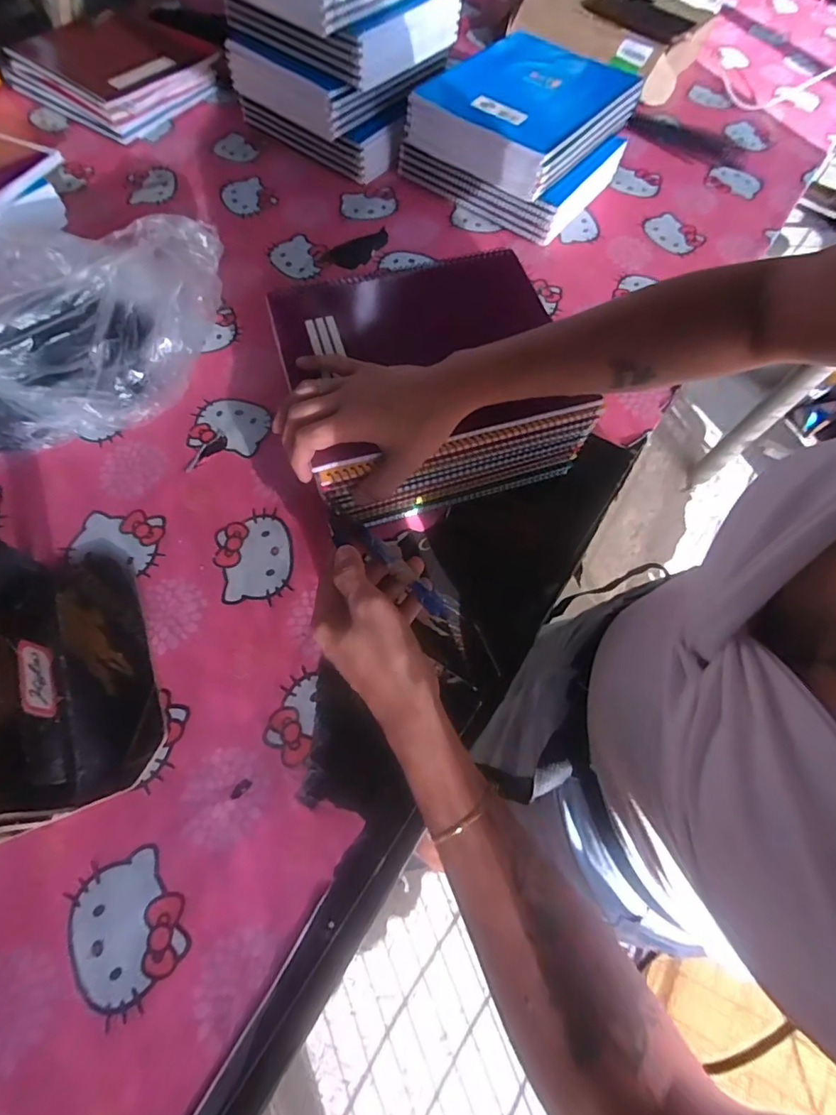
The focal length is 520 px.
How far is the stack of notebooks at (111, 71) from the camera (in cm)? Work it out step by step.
Edge pixels: (4, 75), (217, 51)
Actual size ≈ 34.7 cm
Size in the image = √((217 - 4)² + (75 - 51)²) = 214 px
Distance from the camera = focal length × actual size / size in the image = 520 × 34.7 / 214 = 84.3 cm
